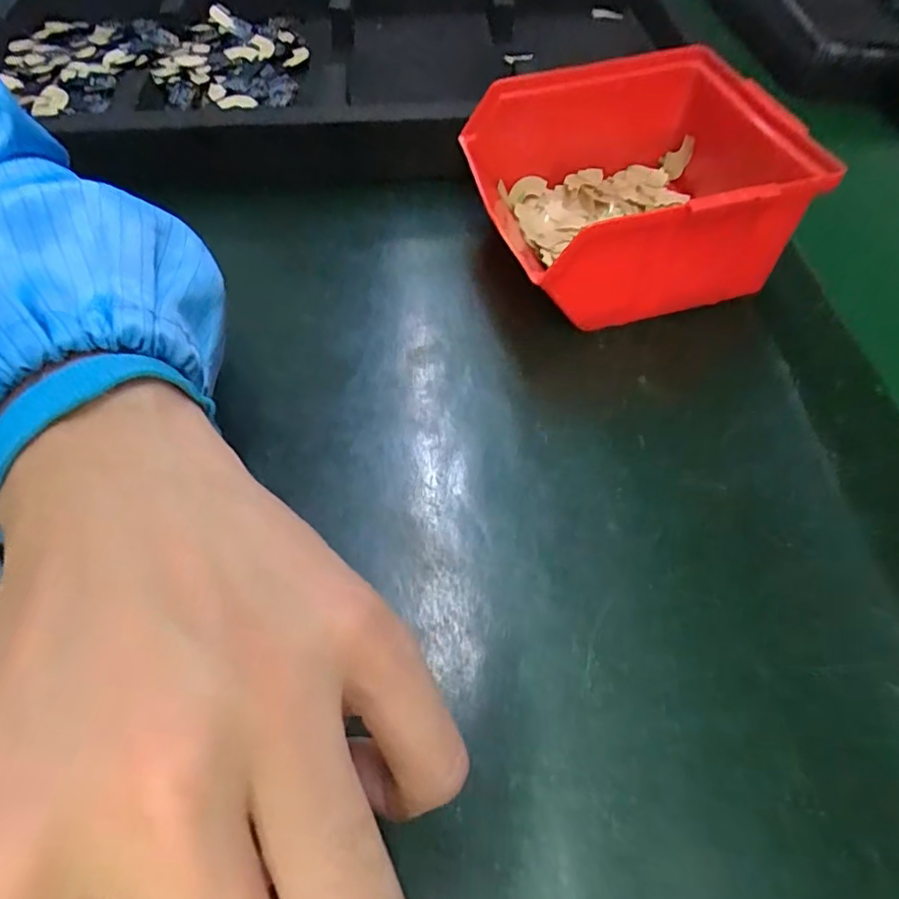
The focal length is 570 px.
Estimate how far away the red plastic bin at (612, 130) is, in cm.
27.3
